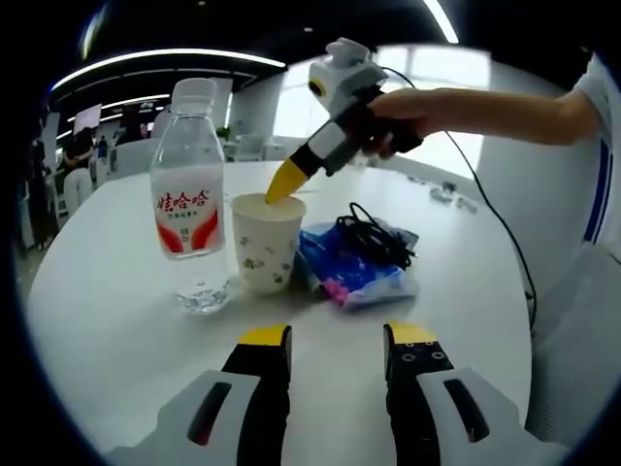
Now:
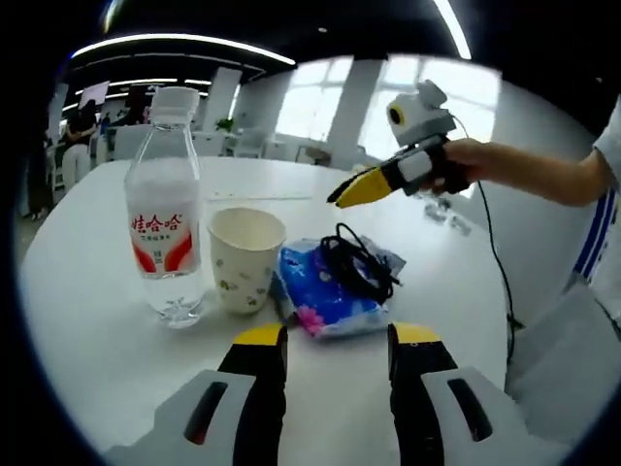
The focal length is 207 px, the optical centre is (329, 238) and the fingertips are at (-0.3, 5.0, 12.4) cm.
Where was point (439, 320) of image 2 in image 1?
[456, 294]
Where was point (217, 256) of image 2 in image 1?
[242, 234]
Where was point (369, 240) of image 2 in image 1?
[382, 220]
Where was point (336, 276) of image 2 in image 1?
[356, 251]
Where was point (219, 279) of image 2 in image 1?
[244, 258]
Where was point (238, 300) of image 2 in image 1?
[264, 278]
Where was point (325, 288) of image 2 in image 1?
[347, 262]
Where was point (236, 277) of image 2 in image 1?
[262, 252]
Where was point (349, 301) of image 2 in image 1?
[372, 269]
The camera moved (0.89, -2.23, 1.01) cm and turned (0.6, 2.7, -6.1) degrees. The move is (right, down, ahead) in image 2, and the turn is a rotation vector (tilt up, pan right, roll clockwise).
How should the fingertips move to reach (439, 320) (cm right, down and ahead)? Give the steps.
In image 1: (456, 294)
Lens distortion: too large to triangulate
Depth ~ 24.0 cm
Right of the camera ~ 15.1 cm
Down from the camera ~ 11.3 cm
Offset = (right, down, depth) - fingertips = (15.1, 11.3, 24.0) - (-0.3, 5.0, 12.4) = (15.4, 6.3, 11.6) cm
Between the fingers? no
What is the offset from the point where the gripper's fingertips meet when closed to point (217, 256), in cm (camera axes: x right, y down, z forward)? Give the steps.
In image 1: (242, 234)
Lens distortion: too large to triangulate
Depth ~ 13.6 cm
Right of the camera ~ -8.3 cm
Down from the camera ~ 1.3 cm
Offset = (right, down, depth) - fingertips = (-8.3, 1.3, 13.6) - (-0.3, 5.0, 12.4) = (-8.0, -3.7, 1.2) cm
Between the fingers? no
